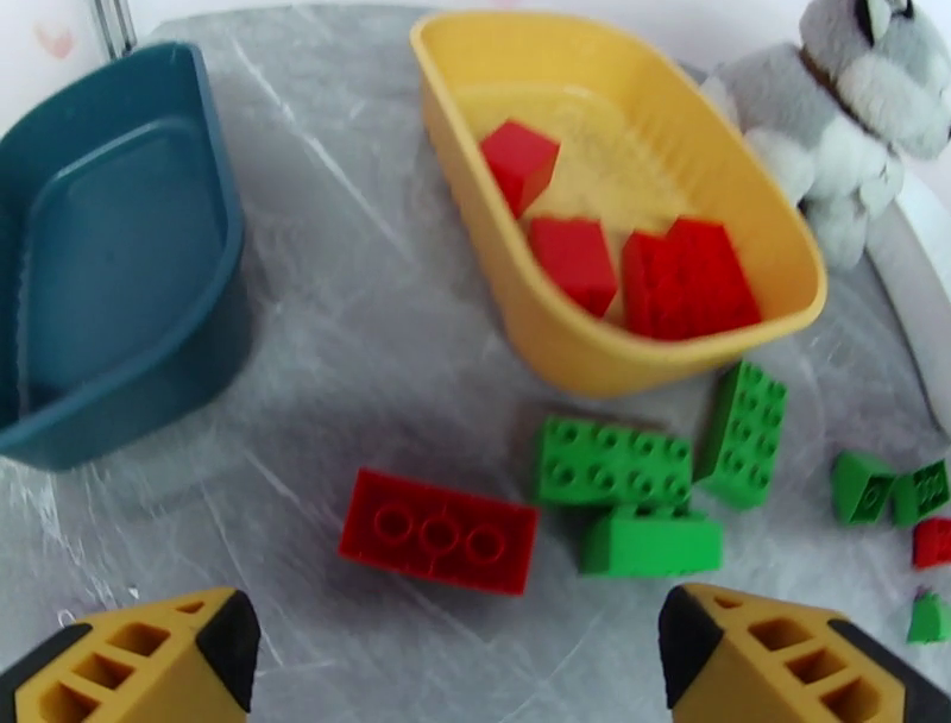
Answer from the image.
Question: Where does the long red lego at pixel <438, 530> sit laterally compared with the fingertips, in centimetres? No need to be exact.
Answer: 1 to the left

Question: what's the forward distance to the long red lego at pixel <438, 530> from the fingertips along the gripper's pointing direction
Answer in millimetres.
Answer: 64

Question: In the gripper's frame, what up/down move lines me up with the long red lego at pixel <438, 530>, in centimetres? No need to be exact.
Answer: 4 down

